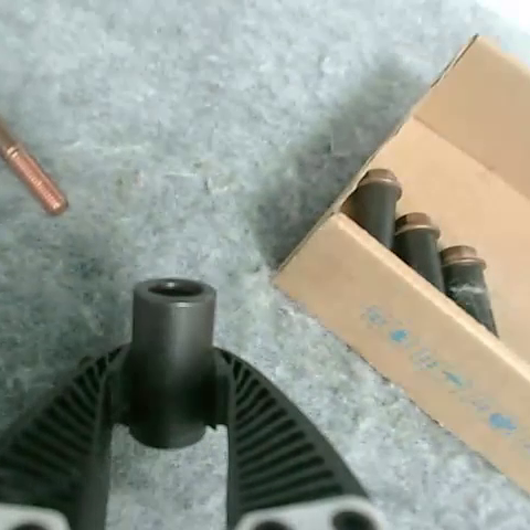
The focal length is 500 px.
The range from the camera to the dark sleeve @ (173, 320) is 4 in.
